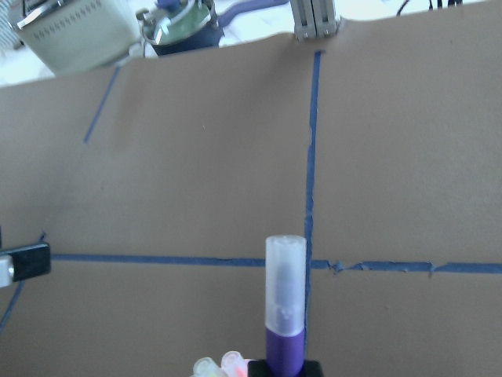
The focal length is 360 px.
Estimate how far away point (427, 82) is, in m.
0.477
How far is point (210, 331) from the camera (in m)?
0.391
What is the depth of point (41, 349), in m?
0.442
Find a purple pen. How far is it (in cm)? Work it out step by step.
Location: (285, 261)
Edge pixels: (266, 306), (304, 306)
Span in the image = 304 - 266 = 38 px
Real span ~ 1.4 cm
Depth = focal length * real span / span in the image = 360 * 1.4 / 38 = 13.3 cm
